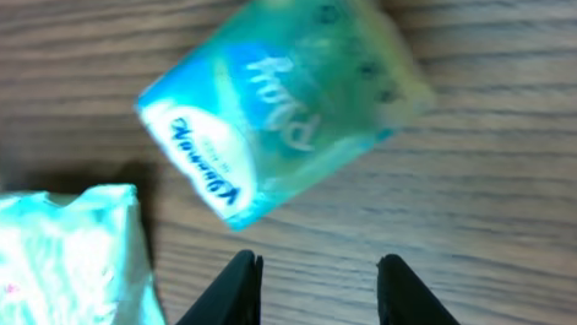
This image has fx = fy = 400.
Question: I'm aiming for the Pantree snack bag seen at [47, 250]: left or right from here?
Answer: That's left.

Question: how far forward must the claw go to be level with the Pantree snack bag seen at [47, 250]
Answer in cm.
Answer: 3.4 cm in the pointing direction.

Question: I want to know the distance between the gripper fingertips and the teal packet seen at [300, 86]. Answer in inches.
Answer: The fingertips are 1.8 in from the teal packet seen at [300, 86].

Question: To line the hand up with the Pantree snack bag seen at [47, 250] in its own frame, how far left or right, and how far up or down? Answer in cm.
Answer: The in-plane displacement from the gripper axis to the Pantree snack bag seen at [47, 250] amounts to 9.8 cm to the left and 2.5 cm down.

